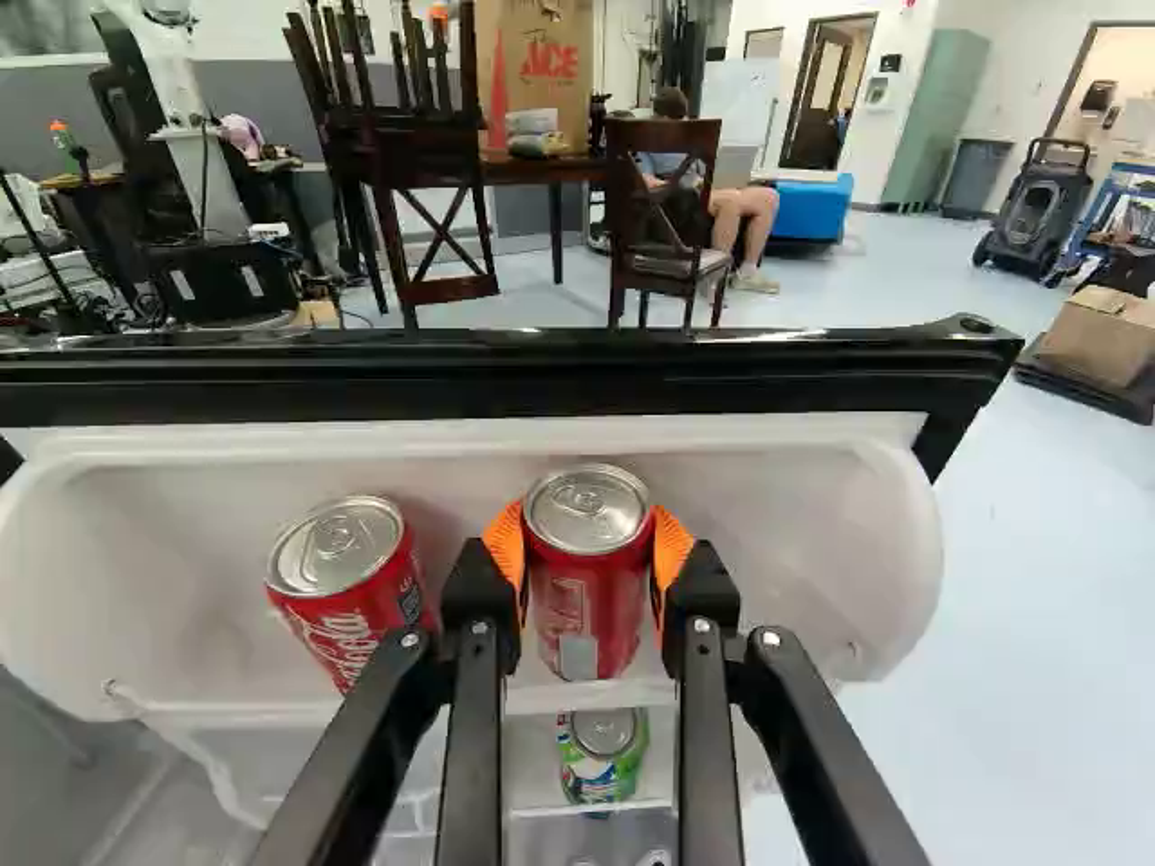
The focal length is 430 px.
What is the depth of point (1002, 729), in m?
0.784
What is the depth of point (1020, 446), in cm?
151.6
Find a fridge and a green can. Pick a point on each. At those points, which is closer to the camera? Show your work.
Fridge: pixel (163, 451), depth ≈ 16.9 cm
Green can: pixel (603, 744), depth ≈ 28.4 cm
Compare the depths: 16.9 < 28.4
Answer: fridge
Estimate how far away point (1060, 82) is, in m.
4.706
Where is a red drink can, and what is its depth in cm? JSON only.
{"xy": [587, 515], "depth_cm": 17.8}
